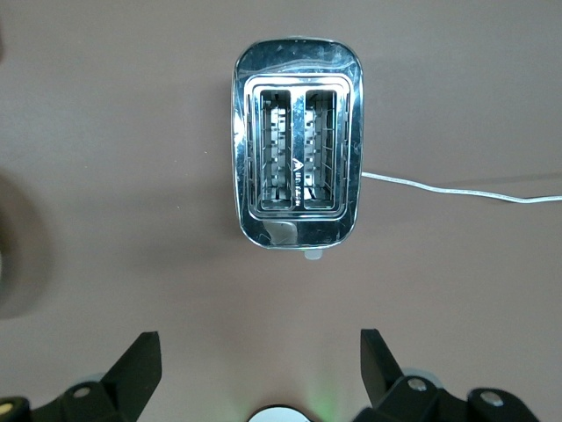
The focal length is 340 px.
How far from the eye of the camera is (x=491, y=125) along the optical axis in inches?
22.28

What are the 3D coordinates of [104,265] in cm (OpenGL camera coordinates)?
(-32.8, -9.7, -61.9)

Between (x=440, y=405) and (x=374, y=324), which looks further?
(x=374, y=324)

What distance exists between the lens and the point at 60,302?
2.085 ft

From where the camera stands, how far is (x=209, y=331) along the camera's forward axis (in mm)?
652

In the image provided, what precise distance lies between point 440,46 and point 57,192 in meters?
0.687

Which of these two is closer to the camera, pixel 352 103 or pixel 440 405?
pixel 440 405

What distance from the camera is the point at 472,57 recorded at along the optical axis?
21.33 inches

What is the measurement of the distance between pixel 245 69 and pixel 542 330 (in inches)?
28.59

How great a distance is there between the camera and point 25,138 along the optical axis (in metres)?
0.568

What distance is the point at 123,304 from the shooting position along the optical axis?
2.092ft

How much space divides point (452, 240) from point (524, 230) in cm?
13.1

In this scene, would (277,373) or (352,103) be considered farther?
(277,373)

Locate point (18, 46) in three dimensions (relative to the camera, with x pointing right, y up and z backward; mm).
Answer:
(-421, 264, -536)

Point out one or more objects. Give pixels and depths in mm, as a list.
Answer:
- toaster (297,179): 413 mm

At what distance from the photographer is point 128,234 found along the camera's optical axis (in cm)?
60.7

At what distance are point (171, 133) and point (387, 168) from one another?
1.216 ft

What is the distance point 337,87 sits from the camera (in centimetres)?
38.3
